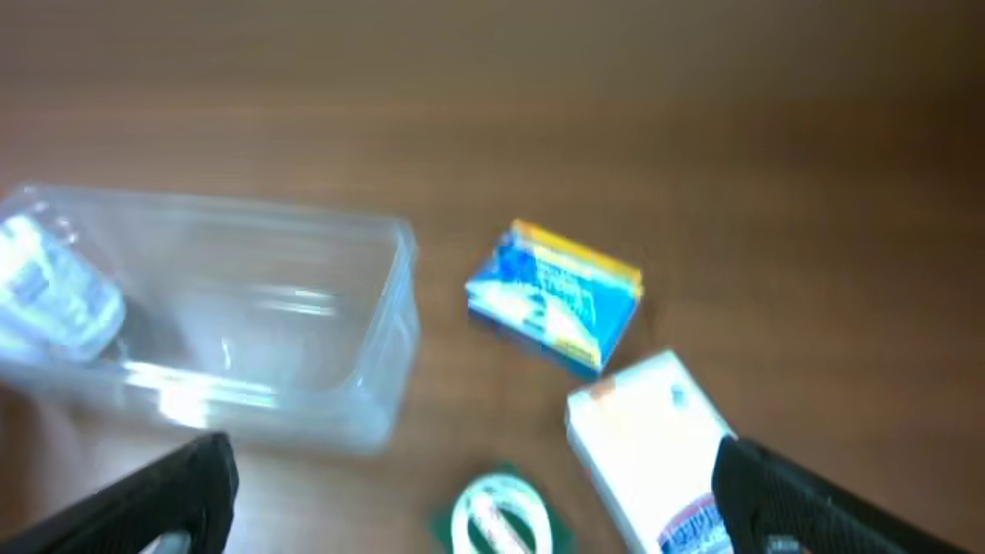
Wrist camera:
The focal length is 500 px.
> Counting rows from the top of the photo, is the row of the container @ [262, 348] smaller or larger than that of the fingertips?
smaller
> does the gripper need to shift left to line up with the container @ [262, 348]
yes
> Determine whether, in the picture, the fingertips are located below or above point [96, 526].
above
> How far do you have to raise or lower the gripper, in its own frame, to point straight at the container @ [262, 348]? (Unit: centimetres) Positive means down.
14.3
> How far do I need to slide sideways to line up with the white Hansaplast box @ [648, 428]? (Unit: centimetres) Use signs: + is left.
-9.6
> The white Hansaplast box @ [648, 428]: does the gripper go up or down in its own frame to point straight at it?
down
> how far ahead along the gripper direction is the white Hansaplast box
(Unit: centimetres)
16.4
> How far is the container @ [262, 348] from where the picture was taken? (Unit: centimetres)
39.0
